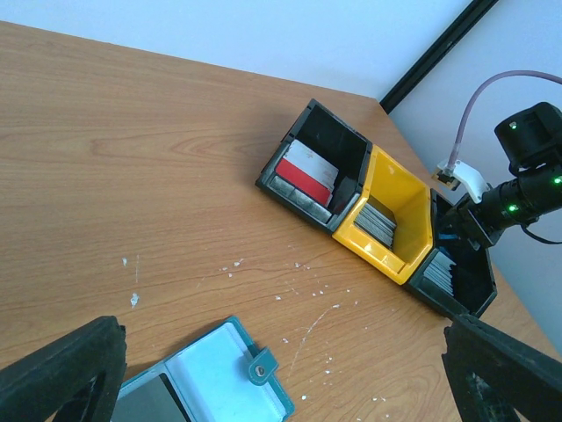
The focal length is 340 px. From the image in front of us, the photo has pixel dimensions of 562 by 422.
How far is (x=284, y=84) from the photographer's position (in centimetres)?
67.4

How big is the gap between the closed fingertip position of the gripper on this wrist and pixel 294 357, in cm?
28.2

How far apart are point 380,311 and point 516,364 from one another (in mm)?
409

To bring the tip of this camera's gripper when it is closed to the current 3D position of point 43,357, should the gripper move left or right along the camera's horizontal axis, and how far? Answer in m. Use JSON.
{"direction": "left", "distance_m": 0.049}

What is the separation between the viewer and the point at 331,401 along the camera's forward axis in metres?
0.344

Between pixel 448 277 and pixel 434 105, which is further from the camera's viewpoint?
pixel 434 105

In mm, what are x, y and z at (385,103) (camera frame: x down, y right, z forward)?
(-281, 278, 885)

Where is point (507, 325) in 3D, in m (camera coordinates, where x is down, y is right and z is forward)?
(0.196, 0.397, 0.587)

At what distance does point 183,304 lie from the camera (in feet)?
1.064

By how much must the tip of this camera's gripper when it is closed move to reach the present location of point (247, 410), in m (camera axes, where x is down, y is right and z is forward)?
(0.133, -0.028, 0.194)

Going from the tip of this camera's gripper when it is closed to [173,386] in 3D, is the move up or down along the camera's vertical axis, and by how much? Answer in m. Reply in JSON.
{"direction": "down", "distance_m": 0.105}

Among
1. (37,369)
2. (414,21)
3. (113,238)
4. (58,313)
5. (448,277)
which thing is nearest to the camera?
(37,369)

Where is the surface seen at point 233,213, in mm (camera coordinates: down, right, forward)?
(1, -55, 421)

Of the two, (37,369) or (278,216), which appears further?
(278,216)

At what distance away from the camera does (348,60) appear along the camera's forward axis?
720 millimetres

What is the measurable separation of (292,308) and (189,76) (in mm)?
384

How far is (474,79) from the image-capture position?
741 millimetres

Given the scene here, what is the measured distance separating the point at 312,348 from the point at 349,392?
0.195 feet

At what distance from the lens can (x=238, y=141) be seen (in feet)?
1.658

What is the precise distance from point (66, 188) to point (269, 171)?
8.55 inches

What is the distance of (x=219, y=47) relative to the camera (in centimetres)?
56.8

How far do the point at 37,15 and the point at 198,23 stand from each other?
8.10 inches

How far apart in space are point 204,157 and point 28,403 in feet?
1.327

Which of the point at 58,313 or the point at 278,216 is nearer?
the point at 58,313

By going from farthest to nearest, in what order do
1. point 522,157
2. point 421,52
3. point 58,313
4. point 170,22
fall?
point 421,52 > point 170,22 > point 522,157 > point 58,313

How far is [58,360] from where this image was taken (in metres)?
0.069

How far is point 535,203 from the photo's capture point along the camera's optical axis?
418 millimetres
